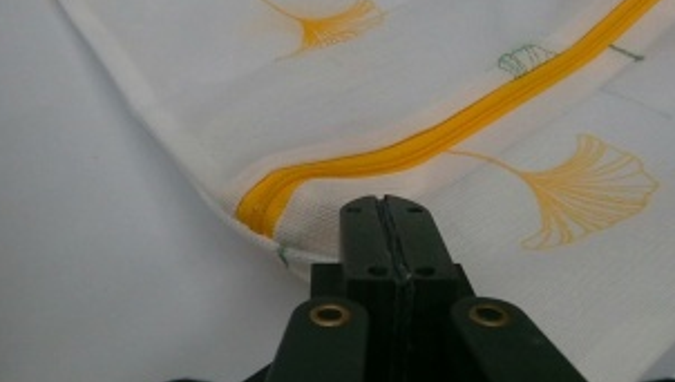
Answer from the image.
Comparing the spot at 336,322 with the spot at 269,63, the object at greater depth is the spot at 269,63.
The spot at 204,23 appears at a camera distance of 20.4 centimeters.
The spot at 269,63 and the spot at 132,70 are 5.3 centimeters apart.
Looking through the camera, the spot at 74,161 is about 16.4 centimeters away.
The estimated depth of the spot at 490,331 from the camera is 6.7 centimeters.
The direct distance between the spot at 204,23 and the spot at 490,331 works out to 18.1 centimeters.
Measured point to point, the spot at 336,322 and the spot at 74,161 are 13.3 centimeters apart.
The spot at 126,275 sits 13.6 centimeters from the camera.
